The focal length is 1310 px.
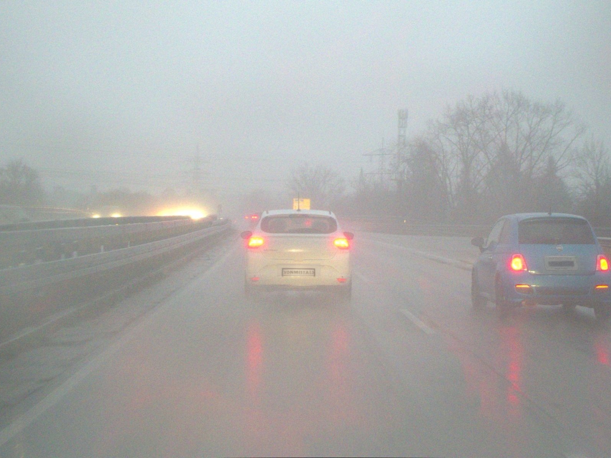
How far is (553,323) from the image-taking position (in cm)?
1693

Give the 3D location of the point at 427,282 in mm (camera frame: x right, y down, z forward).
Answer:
(1593, 692, 17133)

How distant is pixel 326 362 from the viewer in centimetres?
1953

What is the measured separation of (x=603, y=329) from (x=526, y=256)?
1.37m

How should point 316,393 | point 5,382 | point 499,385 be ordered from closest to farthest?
point 5,382
point 499,385
point 316,393

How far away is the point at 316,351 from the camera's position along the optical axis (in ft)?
64.3

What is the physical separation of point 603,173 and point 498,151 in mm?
1392

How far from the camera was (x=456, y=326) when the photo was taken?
17158mm

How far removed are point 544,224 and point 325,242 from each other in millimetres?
3865

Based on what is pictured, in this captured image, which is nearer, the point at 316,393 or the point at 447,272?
the point at 447,272

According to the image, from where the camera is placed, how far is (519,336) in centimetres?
1687

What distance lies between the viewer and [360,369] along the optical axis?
1965 cm

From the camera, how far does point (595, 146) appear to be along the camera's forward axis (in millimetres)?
16966

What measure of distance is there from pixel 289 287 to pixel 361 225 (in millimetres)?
1427

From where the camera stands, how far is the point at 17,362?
1281 centimetres

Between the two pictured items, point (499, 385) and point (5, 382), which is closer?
point (5, 382)

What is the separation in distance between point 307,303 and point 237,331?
1.13 metres

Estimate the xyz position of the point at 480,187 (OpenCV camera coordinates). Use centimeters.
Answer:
(229, -54, 1710)

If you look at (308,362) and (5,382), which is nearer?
(5,382)

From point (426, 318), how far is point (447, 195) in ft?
5.27

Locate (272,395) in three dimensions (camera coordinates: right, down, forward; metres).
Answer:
(-0.49, 2.46, 19.45)

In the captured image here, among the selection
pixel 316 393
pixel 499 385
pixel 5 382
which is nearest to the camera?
pixel 5 382

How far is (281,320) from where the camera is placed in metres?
19.7
